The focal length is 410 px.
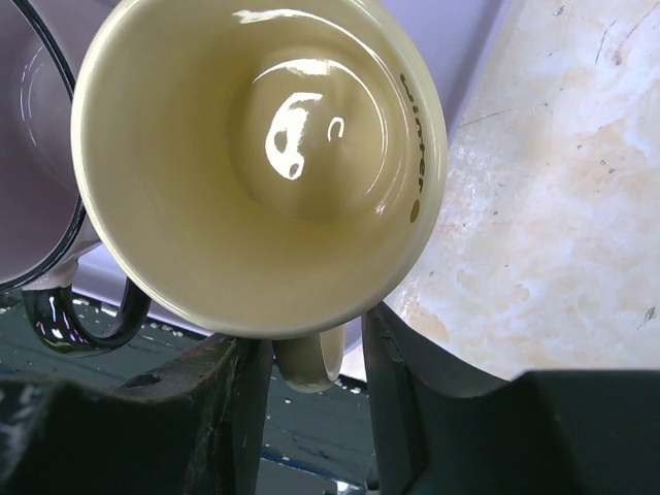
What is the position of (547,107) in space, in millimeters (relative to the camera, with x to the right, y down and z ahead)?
(90, -59, 165)

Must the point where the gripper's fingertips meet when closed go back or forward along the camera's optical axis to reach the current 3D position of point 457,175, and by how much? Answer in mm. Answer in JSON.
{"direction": "forward", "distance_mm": 27}

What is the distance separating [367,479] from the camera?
0.754 feet

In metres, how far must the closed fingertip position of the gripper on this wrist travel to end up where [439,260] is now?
0.070

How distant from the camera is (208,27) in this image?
3.71 inches

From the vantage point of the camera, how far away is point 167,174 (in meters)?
0.104

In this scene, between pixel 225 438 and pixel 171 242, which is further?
pixel 171 242

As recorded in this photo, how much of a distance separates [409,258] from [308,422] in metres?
0.167

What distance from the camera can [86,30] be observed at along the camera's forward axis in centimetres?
9.9

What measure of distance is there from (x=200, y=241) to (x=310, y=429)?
15.8 centimetres

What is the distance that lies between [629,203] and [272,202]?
0.156 metres

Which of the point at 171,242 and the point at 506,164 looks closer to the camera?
the point at 171,242

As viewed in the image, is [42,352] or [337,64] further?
[42,352]

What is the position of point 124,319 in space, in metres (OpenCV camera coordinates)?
(-0.073, 0.024, 0.143)

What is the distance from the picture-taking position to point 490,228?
18.3cm

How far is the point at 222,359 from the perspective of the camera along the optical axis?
88 millimetres

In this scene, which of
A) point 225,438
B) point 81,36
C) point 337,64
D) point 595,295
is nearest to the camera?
point 225,438

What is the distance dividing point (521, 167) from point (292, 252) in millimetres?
116

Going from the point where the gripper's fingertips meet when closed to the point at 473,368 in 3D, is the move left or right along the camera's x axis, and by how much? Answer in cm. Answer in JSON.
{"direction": "right", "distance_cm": 3.4}

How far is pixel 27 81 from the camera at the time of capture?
0.163 meters

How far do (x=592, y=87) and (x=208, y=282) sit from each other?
0.548 ft

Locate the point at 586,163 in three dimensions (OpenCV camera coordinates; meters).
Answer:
(0.110, -0.037, 0.171)

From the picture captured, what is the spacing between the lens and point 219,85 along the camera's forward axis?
113 millimetres

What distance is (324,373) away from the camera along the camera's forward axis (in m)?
0.122

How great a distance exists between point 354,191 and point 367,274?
43 millimetres

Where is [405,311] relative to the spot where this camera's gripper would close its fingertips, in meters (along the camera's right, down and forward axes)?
(0.041, 0.010, 0.051)

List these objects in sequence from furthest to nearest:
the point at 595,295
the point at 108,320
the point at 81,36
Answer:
the point at 108,320 > the point at 595,295 > the point at 81,36
